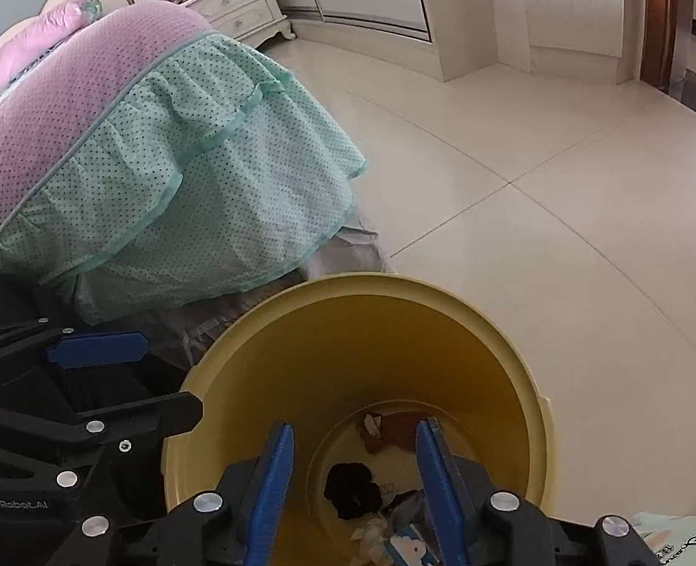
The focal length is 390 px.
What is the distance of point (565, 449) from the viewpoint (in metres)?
0.42

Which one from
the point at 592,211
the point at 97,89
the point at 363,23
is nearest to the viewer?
the point at 97,89

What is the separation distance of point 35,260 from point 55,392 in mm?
107

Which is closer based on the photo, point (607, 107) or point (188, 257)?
point (188, 257)

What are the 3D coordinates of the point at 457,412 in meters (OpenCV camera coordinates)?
(0.131, 0.152, 0.427)

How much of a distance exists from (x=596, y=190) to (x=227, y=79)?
0.69 m

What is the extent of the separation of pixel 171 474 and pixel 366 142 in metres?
0.85

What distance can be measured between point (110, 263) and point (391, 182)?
0.62 meters

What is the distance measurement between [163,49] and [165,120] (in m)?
0.06

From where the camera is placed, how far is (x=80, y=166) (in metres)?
0.21

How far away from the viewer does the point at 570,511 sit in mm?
368

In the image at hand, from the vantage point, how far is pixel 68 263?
10.05 inches

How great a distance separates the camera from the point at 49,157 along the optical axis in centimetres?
20.0

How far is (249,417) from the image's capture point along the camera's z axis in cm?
35.8

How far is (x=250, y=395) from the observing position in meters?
0.36

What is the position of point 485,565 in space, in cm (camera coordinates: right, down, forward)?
(2.6, 5.1, 5.3)

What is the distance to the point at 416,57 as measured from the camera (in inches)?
40.92

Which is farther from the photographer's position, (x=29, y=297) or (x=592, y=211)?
(x=592, y=211)

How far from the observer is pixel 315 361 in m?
0.39

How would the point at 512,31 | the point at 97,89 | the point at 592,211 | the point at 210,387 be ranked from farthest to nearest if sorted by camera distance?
the point at 512,31, the point at 592,211, the point at 210,387, the point at 97,89

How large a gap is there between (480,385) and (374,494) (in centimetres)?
23.6

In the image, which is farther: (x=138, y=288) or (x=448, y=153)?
(x=448, y=153)

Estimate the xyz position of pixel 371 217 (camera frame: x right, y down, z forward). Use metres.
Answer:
(0.045, -0.129, 0.752)
